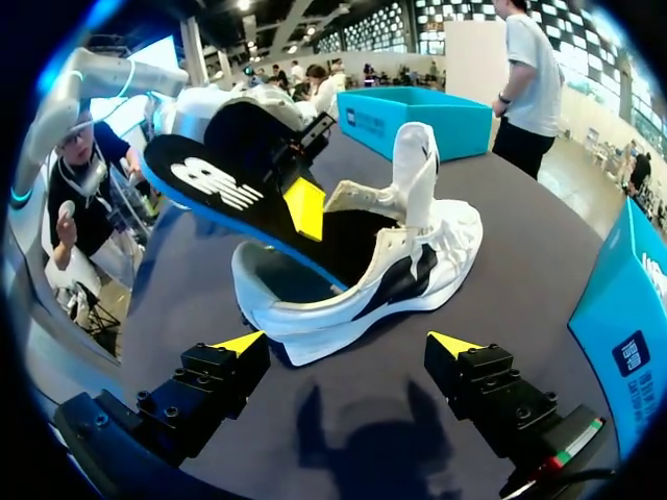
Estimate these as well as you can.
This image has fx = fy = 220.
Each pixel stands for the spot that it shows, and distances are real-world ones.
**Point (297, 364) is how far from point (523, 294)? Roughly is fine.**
~0.28 metres

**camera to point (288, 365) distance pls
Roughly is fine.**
~0.20 metres

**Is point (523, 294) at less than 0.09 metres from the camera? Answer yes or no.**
no

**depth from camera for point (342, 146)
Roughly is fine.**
~0.55 metres

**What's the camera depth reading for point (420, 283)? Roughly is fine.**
~0.19 metres

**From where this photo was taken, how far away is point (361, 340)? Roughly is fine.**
~0.21 metres

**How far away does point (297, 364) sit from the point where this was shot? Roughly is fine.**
~0.19 metres

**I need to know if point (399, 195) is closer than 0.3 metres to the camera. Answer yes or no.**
yes

